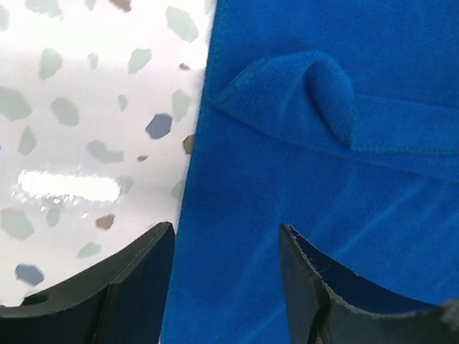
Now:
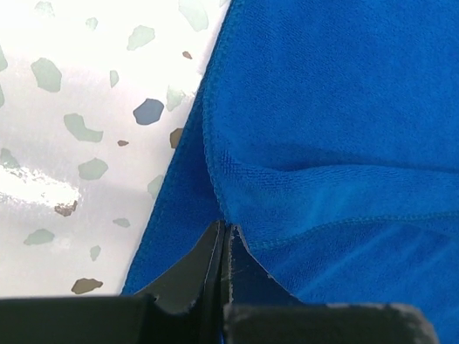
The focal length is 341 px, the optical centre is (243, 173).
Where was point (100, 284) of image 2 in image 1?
hidden
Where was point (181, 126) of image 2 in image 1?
[192, 133]
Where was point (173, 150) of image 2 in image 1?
[189, 155]
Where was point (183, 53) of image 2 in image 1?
[180, 66]
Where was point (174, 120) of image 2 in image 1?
[184, 128]
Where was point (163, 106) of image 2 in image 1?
[172, 118]
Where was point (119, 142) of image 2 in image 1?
[139, 158]
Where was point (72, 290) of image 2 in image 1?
hidden
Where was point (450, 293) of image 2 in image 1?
out of view
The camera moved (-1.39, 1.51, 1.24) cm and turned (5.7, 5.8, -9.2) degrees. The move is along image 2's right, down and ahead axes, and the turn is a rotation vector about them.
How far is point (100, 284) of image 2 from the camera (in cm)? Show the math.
In image 1: hidden, so can't triangulate
Estimated depth: about 18.4 cm
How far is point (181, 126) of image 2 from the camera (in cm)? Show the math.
In image 1: (192, 133)
Lens distortion: small
Without the rotation = (192, 133) rotated by (-5.7, -5.8, 9.2) degrees = (161, 156)
Disparity in y = 156 - 126 = 30 px
Pixels from centre = 156 - 173 = -17 px
Depth = (focal length * move down - pixels from centre * move ahead) / disparity = (341 * 1.51 - (-17) * 1.24) / 30 = (514.91 - (-21.08)) / 30 = 535.99 / 30 = 17.9 cm
